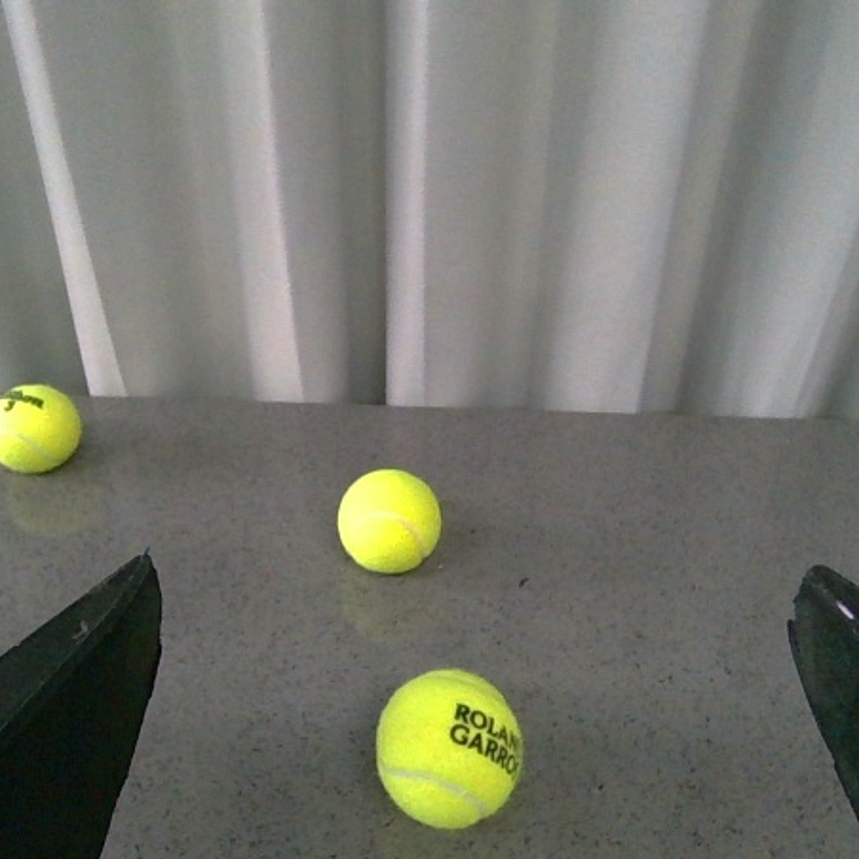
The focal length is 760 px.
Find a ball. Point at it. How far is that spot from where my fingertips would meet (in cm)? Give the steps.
Where the fingertips would meet: pixel (461, 582), depth ≈ 10.0 cm
Ball: pixel (449, 744), depth ≈ 33.0 cm
Forward = object depth − fingertip depth = 33.0 − 10.0 = 23.0 cm
Right of the fingertips ≈ 1.3 cm
Down from the fingertips ≈ 12.3 cm
Distance = √(forward² + right² + down²) = √(23.0² + 1.3² + 12.3²) = 26.1 cm
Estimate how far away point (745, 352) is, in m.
0.688
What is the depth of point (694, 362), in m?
0.721
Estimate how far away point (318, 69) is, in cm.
56.3
